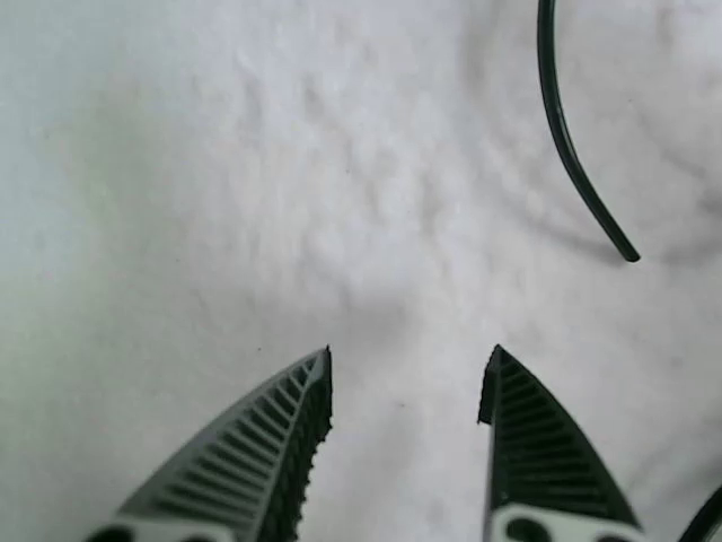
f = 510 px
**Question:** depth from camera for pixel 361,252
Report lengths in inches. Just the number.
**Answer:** 6.5

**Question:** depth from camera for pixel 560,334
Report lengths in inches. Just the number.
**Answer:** 6.0

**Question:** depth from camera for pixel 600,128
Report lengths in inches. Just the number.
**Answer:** 6.1

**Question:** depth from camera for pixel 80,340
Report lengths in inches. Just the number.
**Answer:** 7.2

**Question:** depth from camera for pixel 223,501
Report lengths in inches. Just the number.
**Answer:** 3.2

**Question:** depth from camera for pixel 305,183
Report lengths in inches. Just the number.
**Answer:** 6.7

